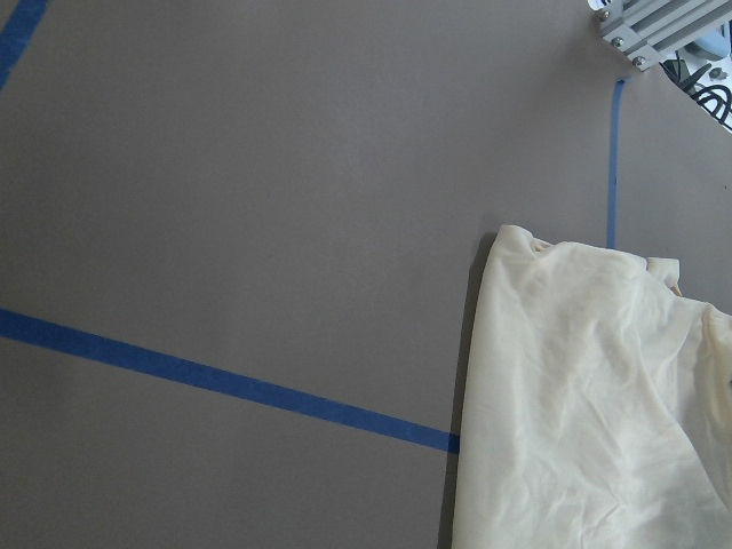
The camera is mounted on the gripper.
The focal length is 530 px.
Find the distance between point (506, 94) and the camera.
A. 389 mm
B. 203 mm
A
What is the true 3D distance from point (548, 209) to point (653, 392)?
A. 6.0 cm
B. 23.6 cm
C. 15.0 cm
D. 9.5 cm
C
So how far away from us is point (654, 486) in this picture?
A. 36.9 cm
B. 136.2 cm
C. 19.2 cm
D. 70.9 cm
A
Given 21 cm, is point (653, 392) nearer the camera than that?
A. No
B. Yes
A
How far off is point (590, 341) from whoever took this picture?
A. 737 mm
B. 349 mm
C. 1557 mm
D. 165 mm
B
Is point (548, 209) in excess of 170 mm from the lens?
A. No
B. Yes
B
